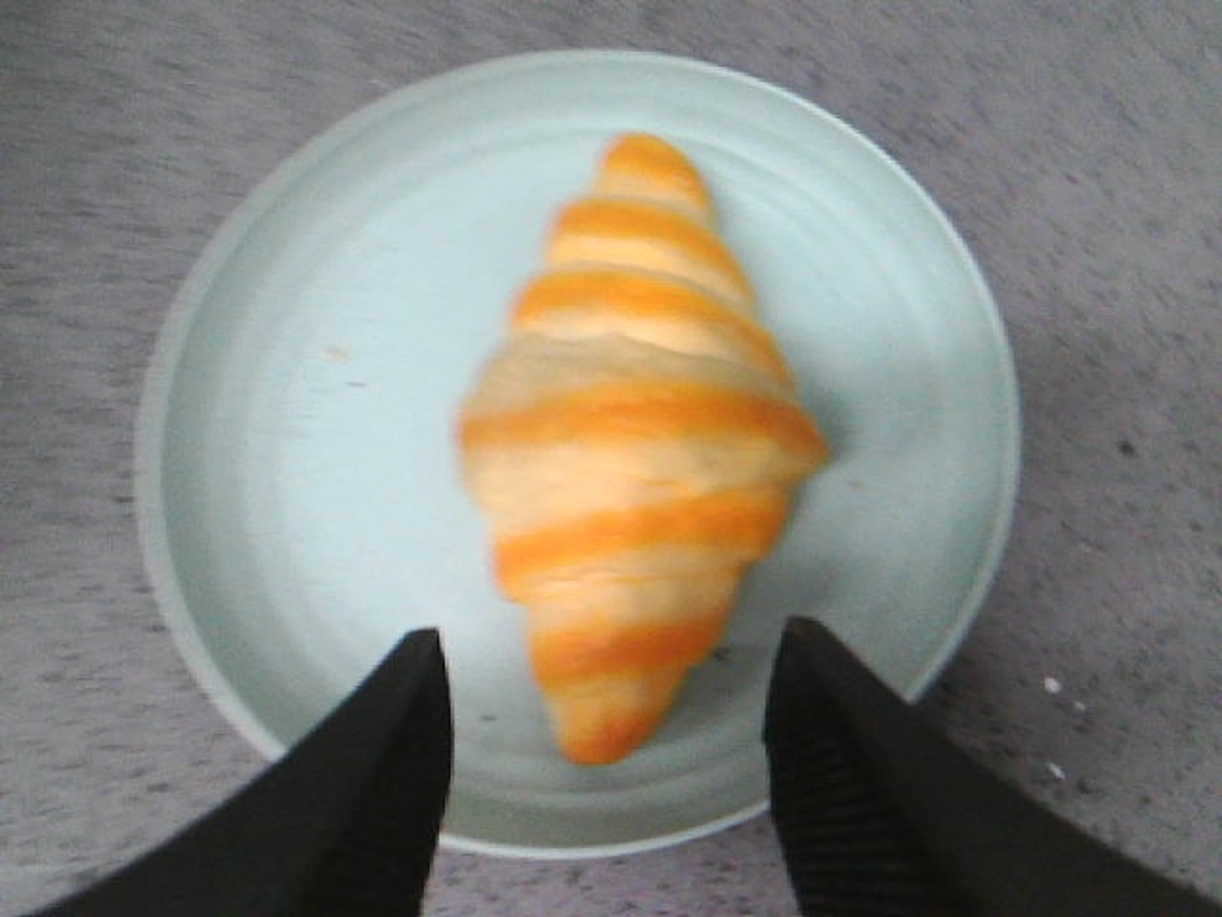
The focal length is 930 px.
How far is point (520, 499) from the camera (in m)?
0.200
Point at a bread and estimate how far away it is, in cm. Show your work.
Position in the image: (631, 449)
Edges: (483, 370), (774, 545)
Span in the image = √((774 − 483)² + (545 − 370)²) = 340 px
Actual span ≈ 7.6 cm
Depth = focal length × actual span ÷ span in the image = 930 × 7.6 ÷ 340 = 20.8 cm
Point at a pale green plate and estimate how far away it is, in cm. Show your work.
Position in the image: (270, 423)
Edges: (201, 258), (961, 642)
Span in the image = √((961 − 201)² + (642 − 258)²) = 852 px
Actual span ≈ 20.3 cm
Depth = focal length × actual span ÷ span in the image = 930 × 20.3 ÷ 852 = 22.2 cm
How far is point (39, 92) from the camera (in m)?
0.292
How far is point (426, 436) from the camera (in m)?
0.244
